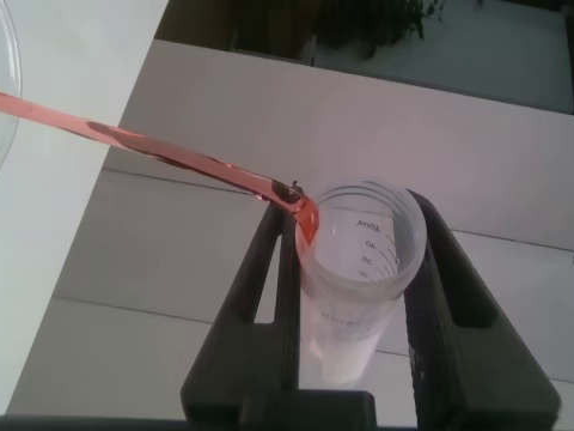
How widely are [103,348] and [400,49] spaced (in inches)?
144.86

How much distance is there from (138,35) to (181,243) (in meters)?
0.822

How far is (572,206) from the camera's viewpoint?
1125 millimetres

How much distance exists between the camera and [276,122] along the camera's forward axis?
3.739ft

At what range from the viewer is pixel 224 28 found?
3.273 m

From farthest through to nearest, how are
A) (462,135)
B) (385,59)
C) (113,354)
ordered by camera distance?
(385,59) > (462,135) > (113,354)

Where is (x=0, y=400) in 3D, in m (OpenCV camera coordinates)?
(-0.193, 0.125, 0.275)

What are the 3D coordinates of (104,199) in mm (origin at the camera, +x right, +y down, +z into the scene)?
(-539, -48, 1197)

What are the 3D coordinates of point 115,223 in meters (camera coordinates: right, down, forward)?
(-0.494, 0.023, 1.163)

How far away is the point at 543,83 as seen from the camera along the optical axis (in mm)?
3443

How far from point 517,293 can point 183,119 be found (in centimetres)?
113.0

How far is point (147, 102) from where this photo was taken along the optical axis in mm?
1158

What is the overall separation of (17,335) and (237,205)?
92.7 cm

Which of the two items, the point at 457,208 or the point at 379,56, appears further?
the point at 379,56

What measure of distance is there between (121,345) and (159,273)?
0.216 metres

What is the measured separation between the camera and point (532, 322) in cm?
109.3

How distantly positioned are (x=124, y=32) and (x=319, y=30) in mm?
3743

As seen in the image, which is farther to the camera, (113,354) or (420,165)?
(420,165)

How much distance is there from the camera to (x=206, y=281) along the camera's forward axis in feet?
3.608

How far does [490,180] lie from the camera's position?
3.674 ft

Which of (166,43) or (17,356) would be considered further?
(166,43)

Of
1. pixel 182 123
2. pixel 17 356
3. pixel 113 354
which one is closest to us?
pixel 17 356

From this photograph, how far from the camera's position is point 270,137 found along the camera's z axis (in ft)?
3.788
